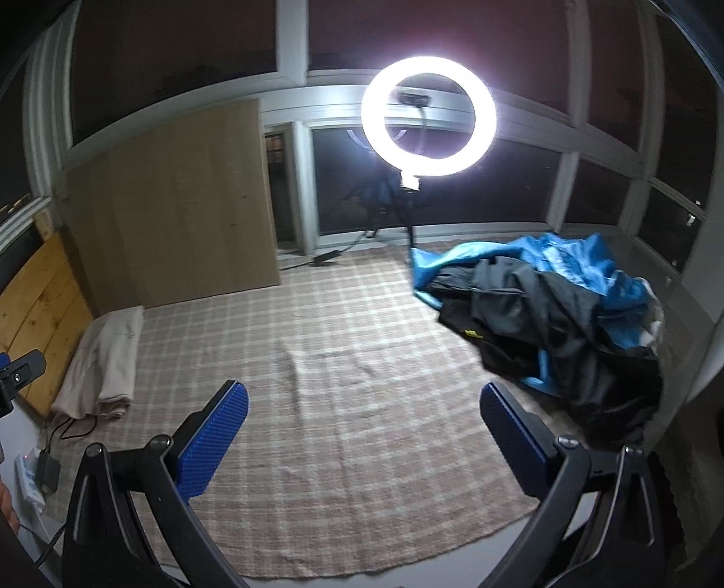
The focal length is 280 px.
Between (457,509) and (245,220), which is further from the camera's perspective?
(245,220)

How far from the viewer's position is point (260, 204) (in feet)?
1.69

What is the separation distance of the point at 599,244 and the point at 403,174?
0.47 m

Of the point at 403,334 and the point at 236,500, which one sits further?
the point at 403,334

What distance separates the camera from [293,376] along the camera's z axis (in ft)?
1.37

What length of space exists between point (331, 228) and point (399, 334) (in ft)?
1.26

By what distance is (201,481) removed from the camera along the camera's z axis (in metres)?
0.06

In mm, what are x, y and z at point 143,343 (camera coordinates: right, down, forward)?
(-472, 91, 456)

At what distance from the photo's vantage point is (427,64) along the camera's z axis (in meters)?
0.35

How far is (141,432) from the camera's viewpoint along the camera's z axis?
12.14 inches

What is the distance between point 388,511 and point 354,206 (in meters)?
0.67

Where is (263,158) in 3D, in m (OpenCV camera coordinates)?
(-0.198, -0.281, 0.474)

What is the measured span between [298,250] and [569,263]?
64.6cm

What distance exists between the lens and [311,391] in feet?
1.31

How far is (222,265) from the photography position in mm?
548

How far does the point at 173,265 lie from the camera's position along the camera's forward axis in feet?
1.69

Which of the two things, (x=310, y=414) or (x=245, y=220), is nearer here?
(x=310, y=414)
